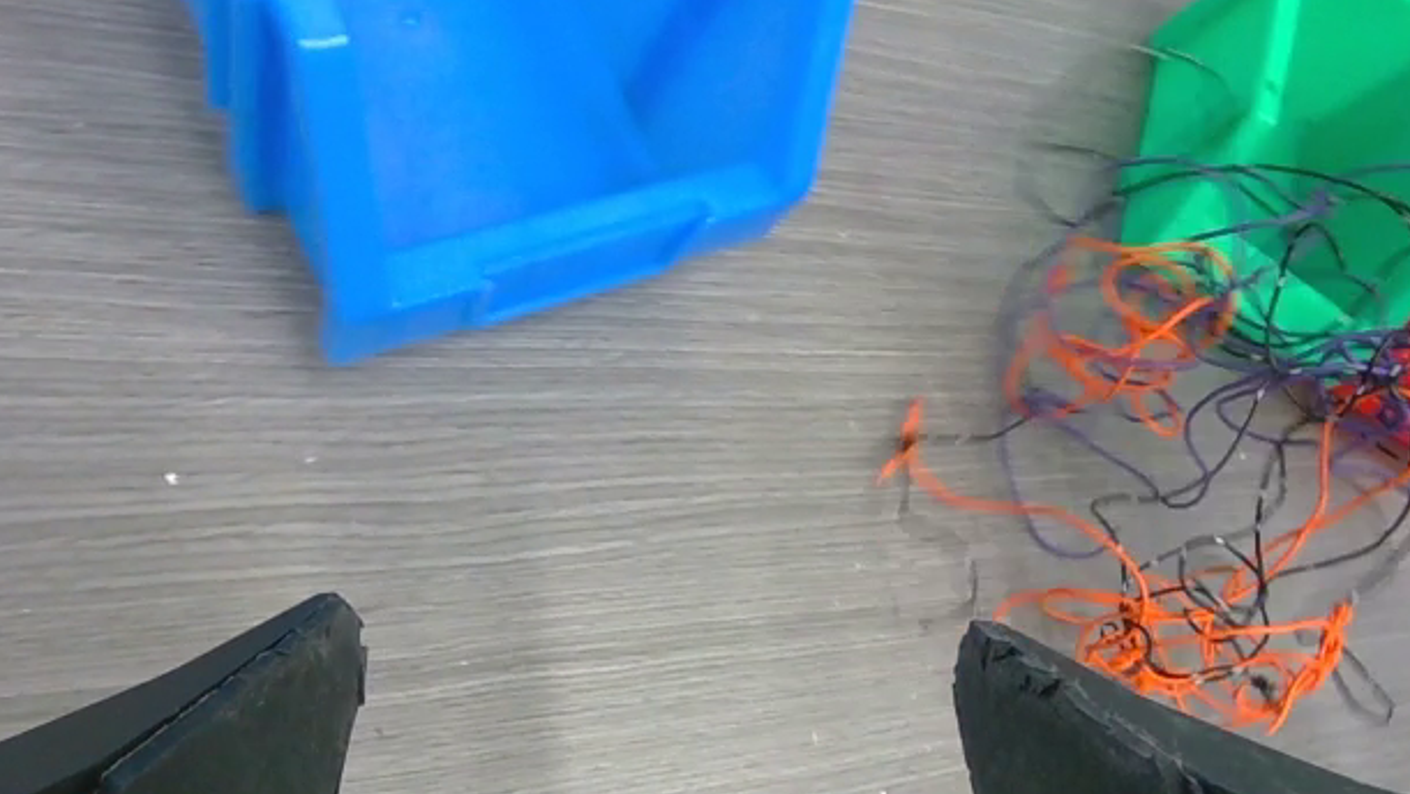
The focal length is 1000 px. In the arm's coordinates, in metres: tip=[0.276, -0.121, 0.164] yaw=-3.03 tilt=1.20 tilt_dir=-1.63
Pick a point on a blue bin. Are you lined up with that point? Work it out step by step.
Blue bin: at (525, 128)
Spot straight below the gripper: (452, 728)
Gap right in the picture: about 0.010 m
Gap up in the picture: about 0.200 m
Picture right, in the arm's axes = (cos(yaw), sin(yaw)) = (cos(-3.03), sin(-3.03)) = (-0.994, -0.111)
Picture up, in the arm's axes = (-sin(yaw), cos(yaw)) = (0.111, -0.994)
Move = gap right * picture right + gap up * picture up = 0.010 * (-0.994, -0.111) + 0.200 * (0.111, -0.994) = (0.012, -0.200) m
Goal = tip + move = (0.276, -0.121) + (0.012, -0.200) = (0.288, -0.321) m
Length of the move = sqrt(0.012^2 + (-0.200)^2) = 0.200 m
Lined up (within 0.02 m)? 0.200 >= 0.02, so no
